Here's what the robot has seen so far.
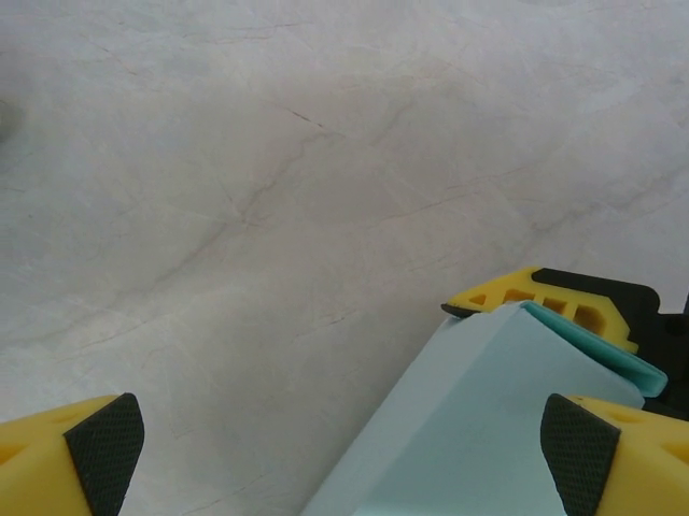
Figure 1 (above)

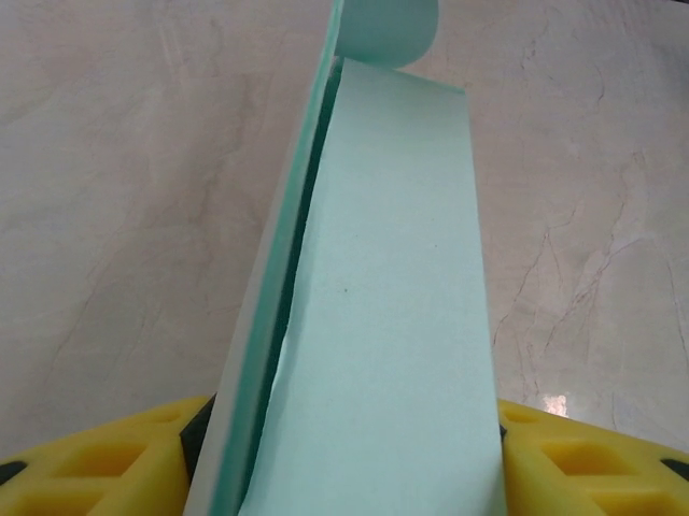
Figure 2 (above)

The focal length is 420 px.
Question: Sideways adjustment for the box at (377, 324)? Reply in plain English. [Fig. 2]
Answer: Best guess: 0.6 centimetres to the right.

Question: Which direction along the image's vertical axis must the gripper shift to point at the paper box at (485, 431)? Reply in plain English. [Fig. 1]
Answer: Move the hand down.

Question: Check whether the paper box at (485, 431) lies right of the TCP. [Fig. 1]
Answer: Yep.

